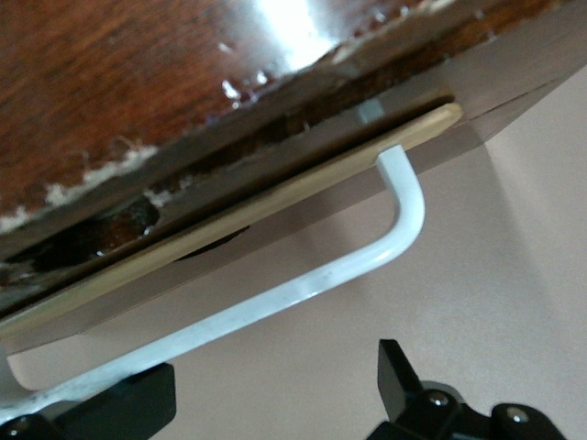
The handle seen at (398,174), relative to the gripper: left side or right side?
right
Compute the depth of the handle seen at (398,174) in camera coordinates.
10.4 centimeters
